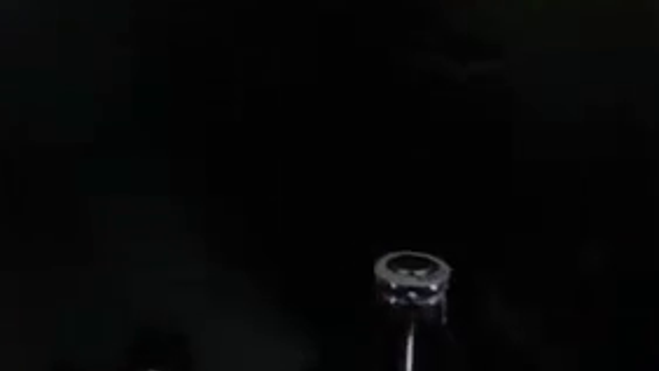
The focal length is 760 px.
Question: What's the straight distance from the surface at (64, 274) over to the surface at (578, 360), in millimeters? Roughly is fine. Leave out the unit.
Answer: 74

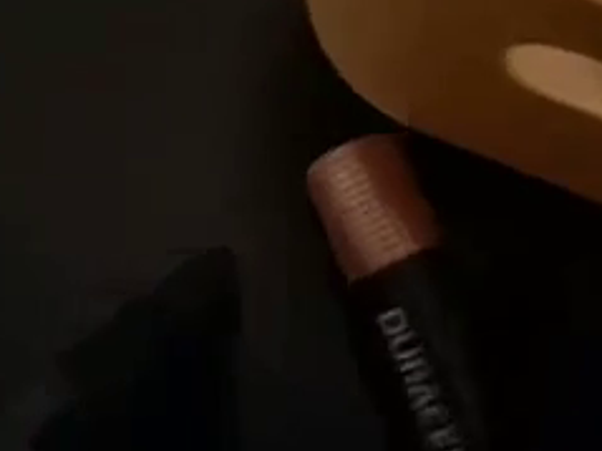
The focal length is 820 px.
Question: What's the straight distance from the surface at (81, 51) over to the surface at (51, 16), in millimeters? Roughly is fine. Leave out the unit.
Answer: 7

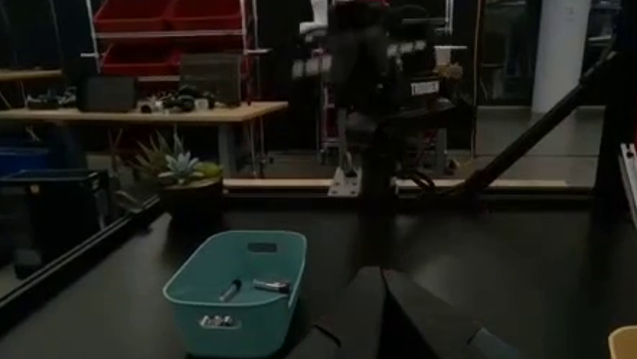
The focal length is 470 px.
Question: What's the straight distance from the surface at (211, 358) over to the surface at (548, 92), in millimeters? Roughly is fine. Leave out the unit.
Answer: 4516

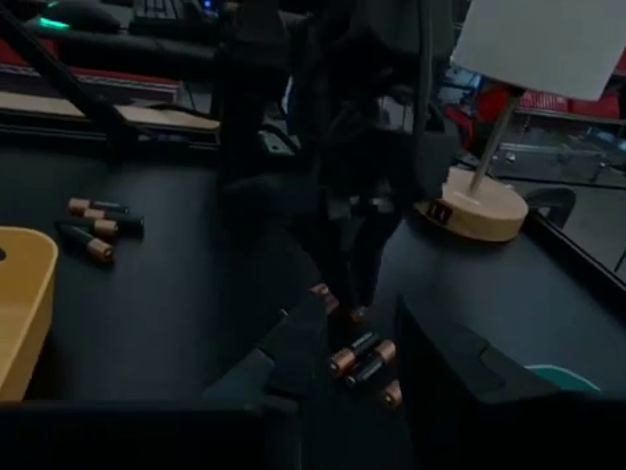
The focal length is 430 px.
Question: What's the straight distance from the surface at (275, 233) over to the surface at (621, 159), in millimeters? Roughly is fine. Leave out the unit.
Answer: 3942

